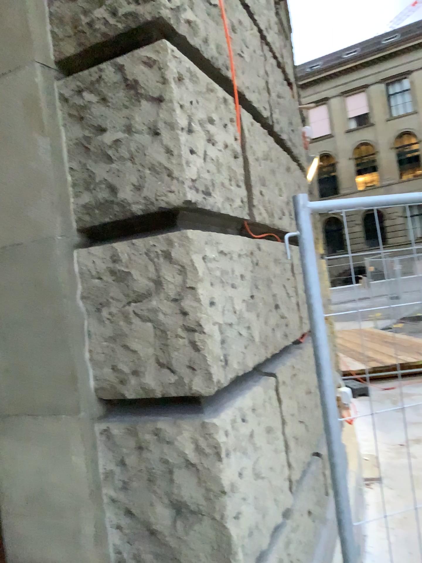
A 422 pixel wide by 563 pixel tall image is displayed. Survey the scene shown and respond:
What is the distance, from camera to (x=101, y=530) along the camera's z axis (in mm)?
1327

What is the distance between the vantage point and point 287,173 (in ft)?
8.40

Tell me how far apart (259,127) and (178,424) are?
1.34m

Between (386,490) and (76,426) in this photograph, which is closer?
(76,426)

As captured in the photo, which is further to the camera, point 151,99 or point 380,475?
point 380,475

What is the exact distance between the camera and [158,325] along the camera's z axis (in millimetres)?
1270

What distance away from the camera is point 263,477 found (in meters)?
1.47

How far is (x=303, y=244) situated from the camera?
1316mm

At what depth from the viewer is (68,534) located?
4.43 feet

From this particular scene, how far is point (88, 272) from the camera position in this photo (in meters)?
1.35

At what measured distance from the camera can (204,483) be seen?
123cm

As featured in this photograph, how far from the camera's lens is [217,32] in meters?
1.66

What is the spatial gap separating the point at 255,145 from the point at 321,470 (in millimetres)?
1530

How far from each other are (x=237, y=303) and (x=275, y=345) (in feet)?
1.43

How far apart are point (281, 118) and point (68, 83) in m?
1.42

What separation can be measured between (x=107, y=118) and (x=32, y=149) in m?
0.24

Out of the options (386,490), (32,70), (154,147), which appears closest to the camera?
(154,147)

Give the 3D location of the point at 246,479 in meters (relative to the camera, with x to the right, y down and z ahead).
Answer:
(0.10, 0.59, 1.34)

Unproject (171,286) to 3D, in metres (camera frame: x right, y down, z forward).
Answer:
(-0.10, 0.03, 1.25)

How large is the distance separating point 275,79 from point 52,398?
2.02 metres

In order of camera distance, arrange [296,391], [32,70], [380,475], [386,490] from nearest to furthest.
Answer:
[32,70]
[296,391]
[386,490]
[380,475]

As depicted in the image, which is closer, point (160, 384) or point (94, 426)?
point (160, 384)

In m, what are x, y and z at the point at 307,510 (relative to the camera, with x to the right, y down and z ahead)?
(0.41, 0.99, 1.98)
